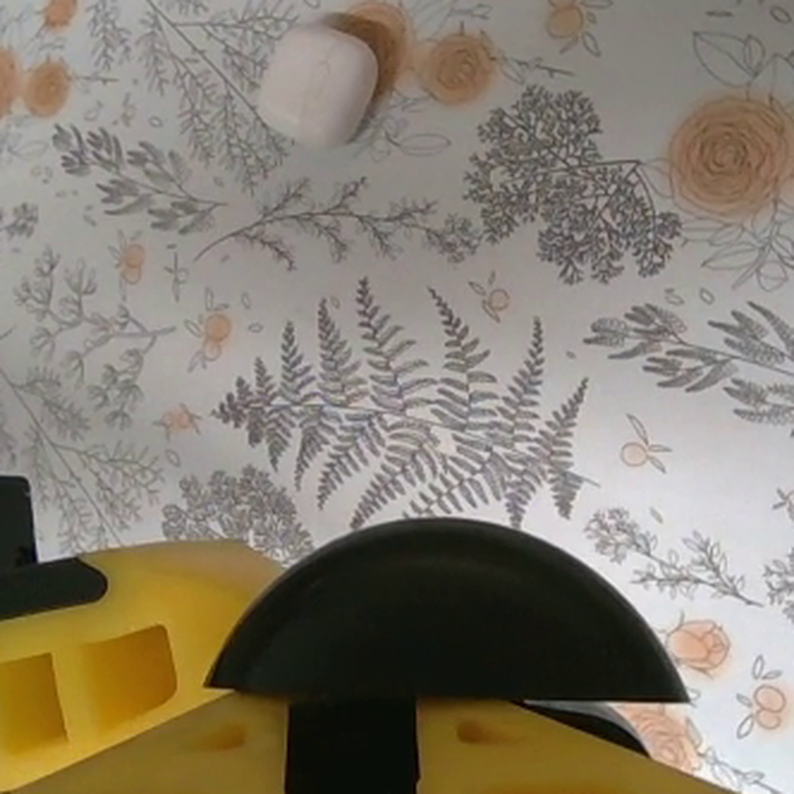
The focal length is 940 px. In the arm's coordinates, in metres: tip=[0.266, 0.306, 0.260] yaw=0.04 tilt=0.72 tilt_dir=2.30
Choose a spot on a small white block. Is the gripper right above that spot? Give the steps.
Small white block: pixel (321, 75)
Where the gripper would land: (356, 726)
Gap right in the picture: about -0.125 m
Gap up in the picture: about 0.176 m
Picture right, in the arm's axes = (cos(yaw), sin(yaw)) = (cos(0.04), sin(0.04)) = (0.999, 0.040)
Picture up, in the arm's axes = (-sin(yaw), cos(yaw)) = (-0.040, 0.999)
Move = gap right * picture right + gap up * picture up = -0.125 * (0.999, 0.040) + 0.176 * (-0.040, 0.999) = (-0.132, 0.171) m
New position = tip + move = (0.266, 0.306) + (-0.132, 0.171) = (0.134, 0.477) m
Length of the move = sqrt((-0.132)^2 + 0.171^2) = 0.216 m
Lined up (within 0.02 m)? 0.216 >= 0.02, so no
